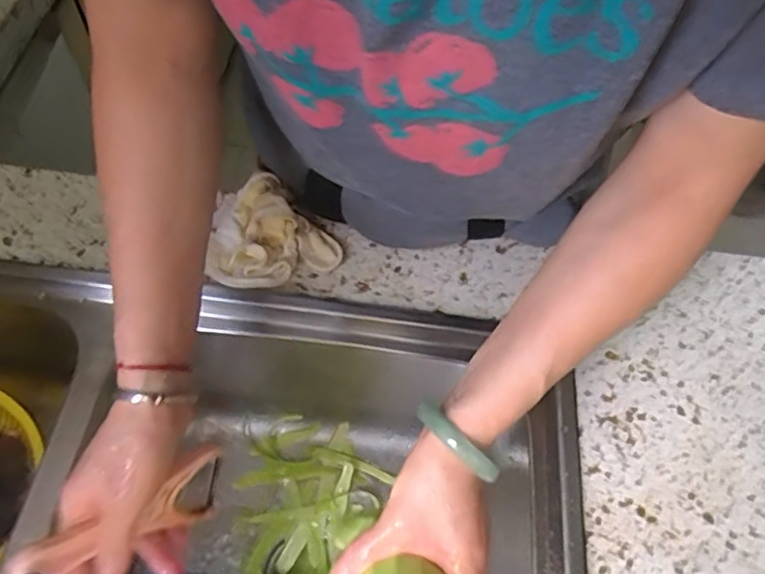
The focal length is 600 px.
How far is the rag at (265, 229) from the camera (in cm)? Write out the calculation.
Endpoints: (206, 251), (343, 251)
True size ≈ 12.4 cm
Size in pixels = 343 − 206 = 137 px
Distance = focal length × true size / size in pixels = 600 × 12.4 / 137 = 54.3 cm
